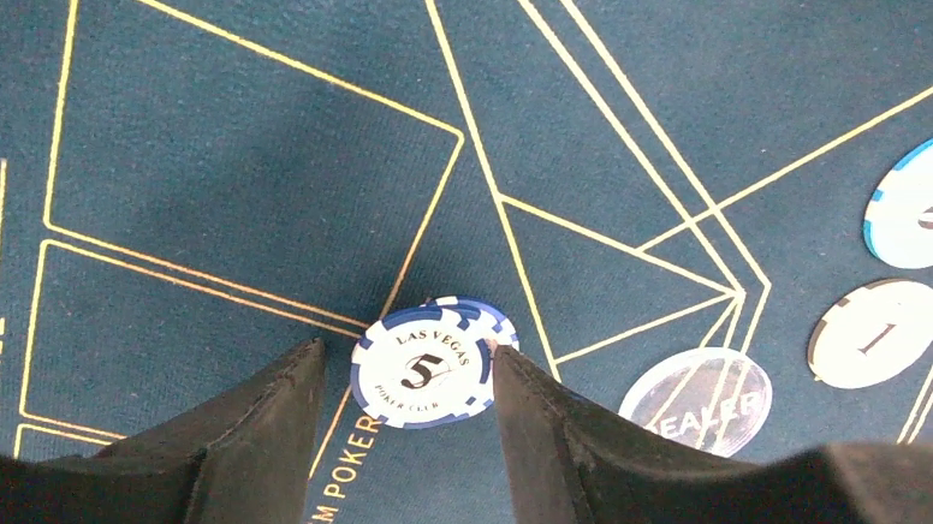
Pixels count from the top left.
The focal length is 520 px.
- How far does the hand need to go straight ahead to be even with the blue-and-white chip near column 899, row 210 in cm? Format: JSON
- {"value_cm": 2.8}
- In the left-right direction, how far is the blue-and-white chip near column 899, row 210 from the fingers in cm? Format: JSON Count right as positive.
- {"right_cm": 13.9}
